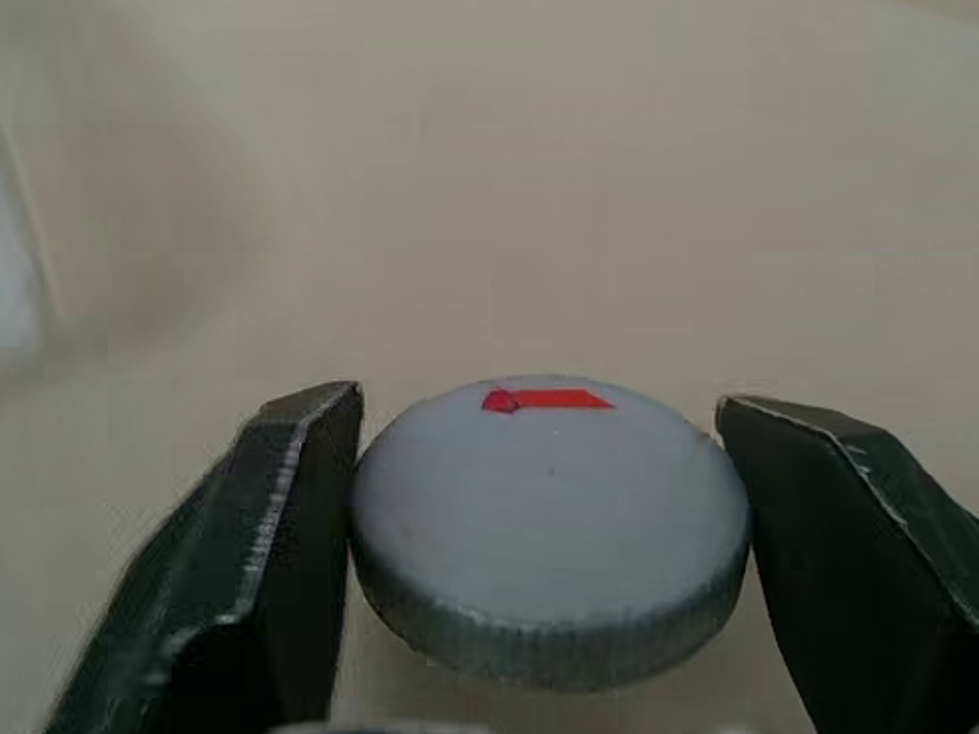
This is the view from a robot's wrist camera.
For the lid at 549,523, the width is 4cm.
